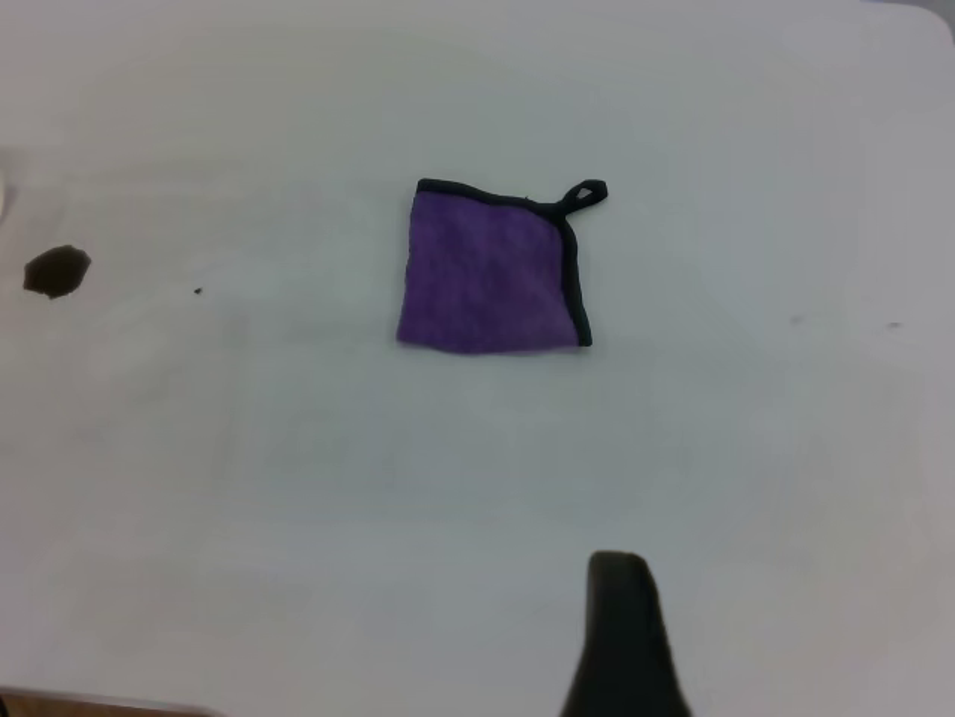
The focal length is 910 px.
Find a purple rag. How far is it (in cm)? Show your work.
Pixel: (493, 283)
Endpoints: (408, 266), (577, 267)
Span in the image = √((577 − 408)² + (267 − 266)²) = 169 px
Actual span ≈ 10.6 cm
Distance from the camera = focal length × actual span / span in the image = 910 × 10.6 / 169 = 57.1 cm
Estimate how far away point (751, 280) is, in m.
0.574
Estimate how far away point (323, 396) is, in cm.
53.0
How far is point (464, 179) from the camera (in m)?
0.615
